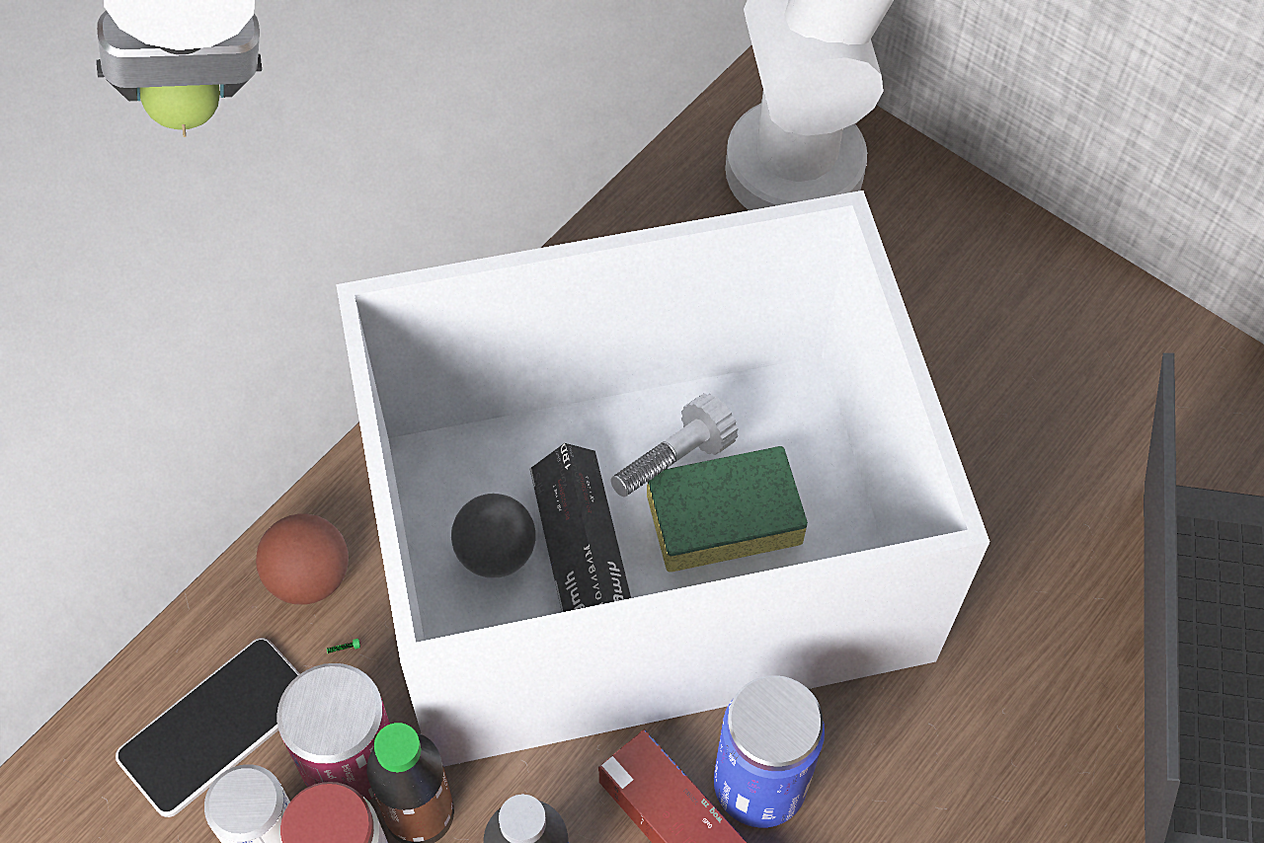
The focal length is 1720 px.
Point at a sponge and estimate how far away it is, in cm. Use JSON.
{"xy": [726, 508], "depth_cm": 137.0}
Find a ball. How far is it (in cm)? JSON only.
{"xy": [302, 559], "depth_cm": 131.5}
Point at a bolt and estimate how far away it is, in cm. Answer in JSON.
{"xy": [697, 430], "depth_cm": 139.2}
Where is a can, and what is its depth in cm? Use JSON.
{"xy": [246, 805], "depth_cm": 115.3}
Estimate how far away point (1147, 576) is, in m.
1.343
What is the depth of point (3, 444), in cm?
215.0
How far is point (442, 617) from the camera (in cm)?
136.2
